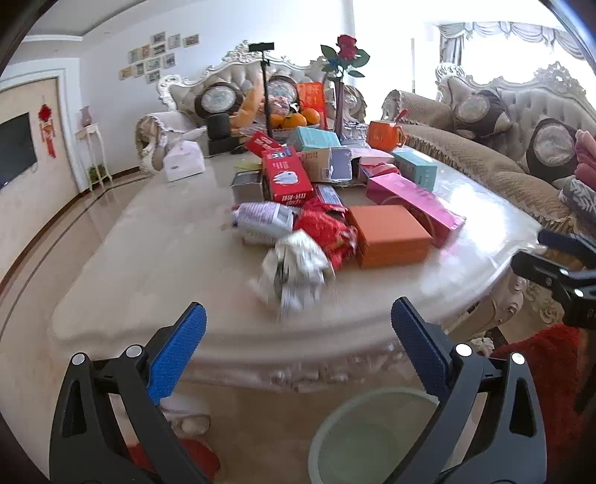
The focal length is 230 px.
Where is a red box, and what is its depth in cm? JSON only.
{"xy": [288, 184], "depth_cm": 24.1}
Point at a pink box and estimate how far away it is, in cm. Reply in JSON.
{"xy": [433, 219], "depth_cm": 19.4}
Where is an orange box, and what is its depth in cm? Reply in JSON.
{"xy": [392, 237], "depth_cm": 17.2}
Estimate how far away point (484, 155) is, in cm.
68.8
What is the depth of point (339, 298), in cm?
15.8
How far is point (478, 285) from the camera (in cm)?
17.0
